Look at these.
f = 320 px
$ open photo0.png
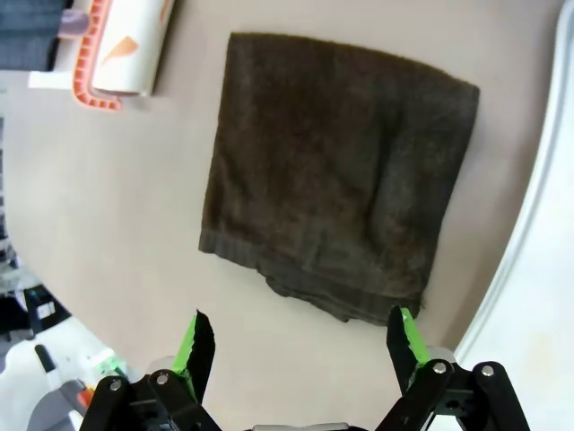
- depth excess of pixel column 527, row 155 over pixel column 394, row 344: 3.0 centimeters.
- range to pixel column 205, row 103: 23.3 centimeters.
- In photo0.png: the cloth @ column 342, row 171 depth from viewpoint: 18.7 centimeters.
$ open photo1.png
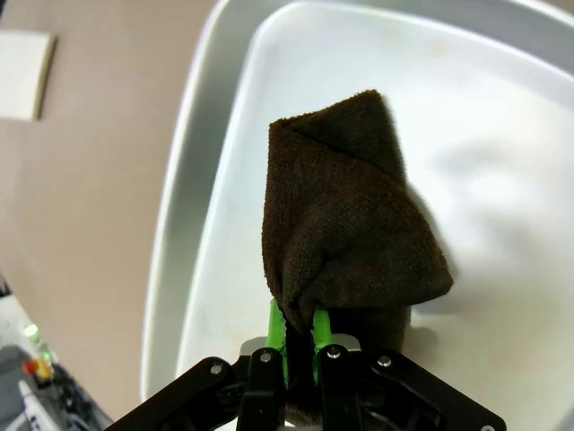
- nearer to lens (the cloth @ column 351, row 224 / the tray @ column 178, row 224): The cloth.
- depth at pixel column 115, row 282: 25.0 centimeters.
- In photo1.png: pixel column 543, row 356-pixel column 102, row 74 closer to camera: Pixel column 543, row 356.
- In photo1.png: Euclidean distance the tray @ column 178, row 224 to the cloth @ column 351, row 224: 10.6 centimeters.
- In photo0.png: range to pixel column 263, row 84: 20.0 centimeters.
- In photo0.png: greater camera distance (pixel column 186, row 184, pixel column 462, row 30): Pixel column 186, row 184.
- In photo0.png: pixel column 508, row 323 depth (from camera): 16.5 centimeters.
